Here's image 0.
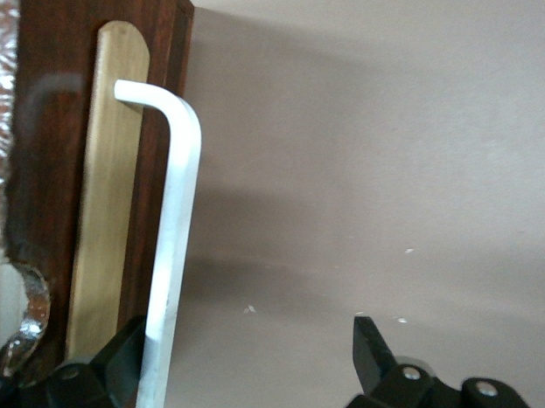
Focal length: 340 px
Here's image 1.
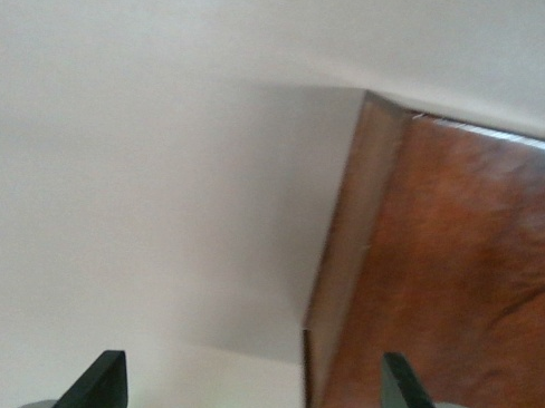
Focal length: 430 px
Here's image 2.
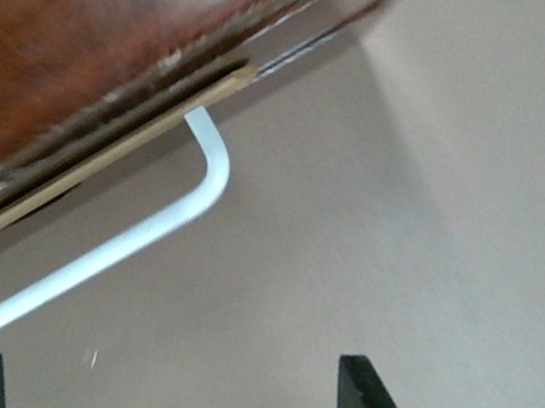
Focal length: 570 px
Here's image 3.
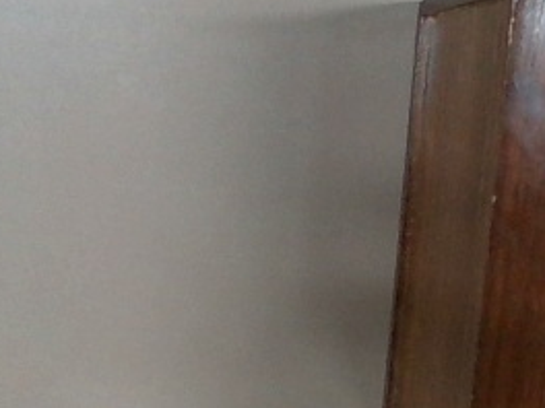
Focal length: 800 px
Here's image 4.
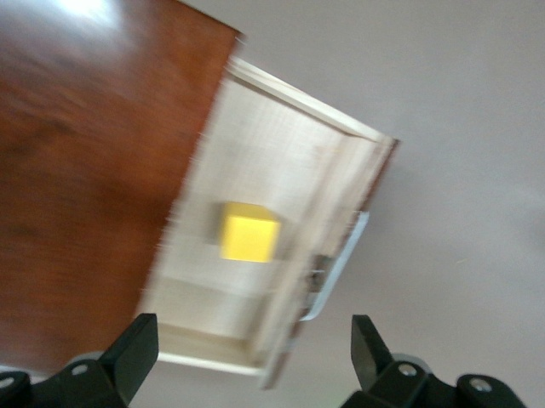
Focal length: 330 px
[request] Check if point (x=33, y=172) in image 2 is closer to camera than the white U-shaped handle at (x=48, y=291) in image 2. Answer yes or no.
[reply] Yes
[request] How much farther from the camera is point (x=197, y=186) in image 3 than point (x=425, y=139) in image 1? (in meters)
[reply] 0.294 metres
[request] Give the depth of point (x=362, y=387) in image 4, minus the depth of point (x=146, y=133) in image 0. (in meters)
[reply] -0.050 metres
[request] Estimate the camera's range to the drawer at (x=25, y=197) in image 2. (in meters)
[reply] 0.174 metres
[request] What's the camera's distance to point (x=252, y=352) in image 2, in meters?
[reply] 0.351 metres
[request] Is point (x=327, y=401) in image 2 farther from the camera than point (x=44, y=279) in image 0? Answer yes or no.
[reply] Yes
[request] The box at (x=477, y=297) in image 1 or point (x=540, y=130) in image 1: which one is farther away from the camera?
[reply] Point (x=540, y=130) in image 1
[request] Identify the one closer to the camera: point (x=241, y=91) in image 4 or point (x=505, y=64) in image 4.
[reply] Point (x=241, y=91) in image 4
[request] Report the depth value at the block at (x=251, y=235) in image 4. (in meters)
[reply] 0.350 metres
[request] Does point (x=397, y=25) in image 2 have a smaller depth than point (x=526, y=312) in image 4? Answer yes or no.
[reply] Yes
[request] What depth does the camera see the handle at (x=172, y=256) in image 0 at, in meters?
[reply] 0.126 metres
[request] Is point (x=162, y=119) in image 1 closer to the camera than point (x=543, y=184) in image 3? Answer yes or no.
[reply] No
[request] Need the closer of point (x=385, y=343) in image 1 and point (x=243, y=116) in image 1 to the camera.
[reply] Point (x=385, y=343) in image 1
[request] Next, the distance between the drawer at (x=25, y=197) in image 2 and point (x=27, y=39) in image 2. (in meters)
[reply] 0.066 metres
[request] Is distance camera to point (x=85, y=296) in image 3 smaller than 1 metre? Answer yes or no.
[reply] Yes
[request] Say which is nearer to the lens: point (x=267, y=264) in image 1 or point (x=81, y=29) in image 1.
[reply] Point (x=81, y=29) in image 1
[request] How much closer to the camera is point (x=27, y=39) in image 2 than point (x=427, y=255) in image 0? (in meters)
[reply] 0.126 metres
